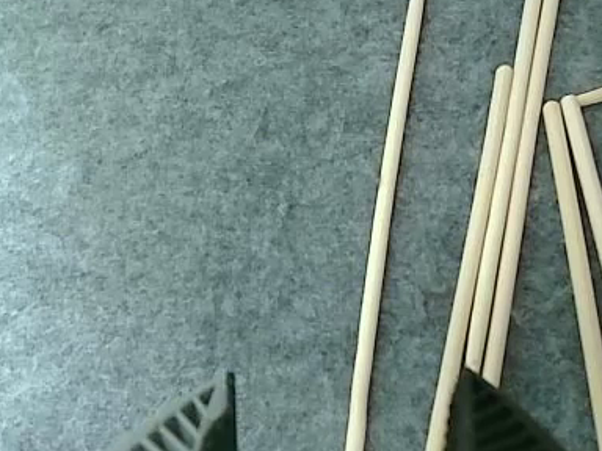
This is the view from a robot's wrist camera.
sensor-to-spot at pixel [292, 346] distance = 24 cm
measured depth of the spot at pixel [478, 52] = 26 cm
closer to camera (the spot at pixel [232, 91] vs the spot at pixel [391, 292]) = the spot at pixel [391, 292]
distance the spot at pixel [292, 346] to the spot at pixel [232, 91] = 10 cm
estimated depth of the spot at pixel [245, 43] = 28 cm
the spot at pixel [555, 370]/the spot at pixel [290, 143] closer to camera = the spot at pixel [555, 370]
